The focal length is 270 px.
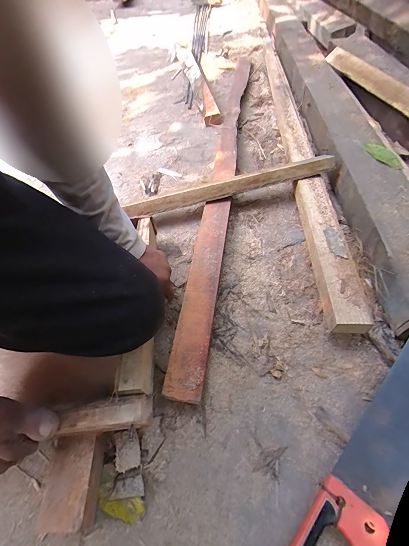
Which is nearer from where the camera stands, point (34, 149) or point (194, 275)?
point (34, 149)

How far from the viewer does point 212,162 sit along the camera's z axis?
0.818 meters

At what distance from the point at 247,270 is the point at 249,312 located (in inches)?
3.95

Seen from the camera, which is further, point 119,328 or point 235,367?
point 235,367

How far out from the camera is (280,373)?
0.449 m

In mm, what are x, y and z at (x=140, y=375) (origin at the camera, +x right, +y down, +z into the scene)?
(-88, 140, 370)

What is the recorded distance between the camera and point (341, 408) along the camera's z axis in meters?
0.417

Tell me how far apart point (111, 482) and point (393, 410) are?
409mm

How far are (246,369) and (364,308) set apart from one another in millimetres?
214

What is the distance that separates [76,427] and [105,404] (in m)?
0.041

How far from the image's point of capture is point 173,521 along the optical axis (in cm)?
36.3

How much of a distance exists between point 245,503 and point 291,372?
19.3 cm

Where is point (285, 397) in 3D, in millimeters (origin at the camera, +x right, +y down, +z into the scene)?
(131, 200, 436)

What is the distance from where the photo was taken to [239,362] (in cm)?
47.2

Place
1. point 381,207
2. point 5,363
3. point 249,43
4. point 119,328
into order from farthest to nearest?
point 249,43 → point 381,207 → point 5,363 → point 119,328

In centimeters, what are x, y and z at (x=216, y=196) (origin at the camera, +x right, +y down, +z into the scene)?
(2.8, -18.1, 64.0)

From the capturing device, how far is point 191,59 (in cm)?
119.5

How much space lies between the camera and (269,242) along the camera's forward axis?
2.064ft

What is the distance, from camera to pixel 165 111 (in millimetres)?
1043

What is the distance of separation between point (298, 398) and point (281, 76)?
1.175 metres

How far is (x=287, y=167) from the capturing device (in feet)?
2.066

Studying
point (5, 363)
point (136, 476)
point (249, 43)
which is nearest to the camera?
point (136, 476)

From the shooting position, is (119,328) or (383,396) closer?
(119,328)
